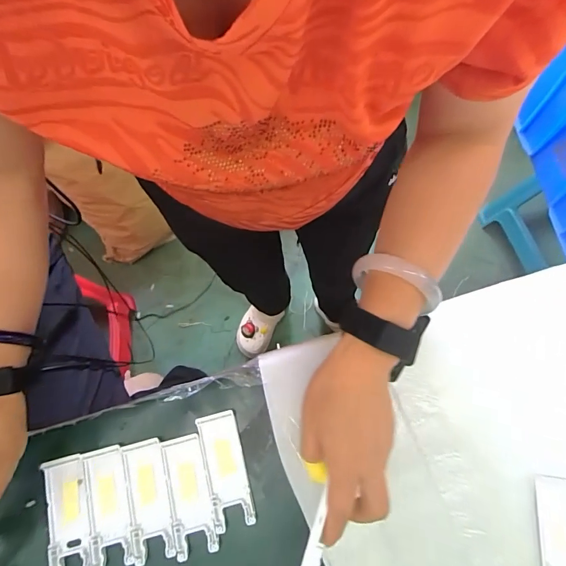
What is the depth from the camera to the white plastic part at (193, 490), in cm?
37.8
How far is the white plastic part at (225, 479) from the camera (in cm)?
38.3
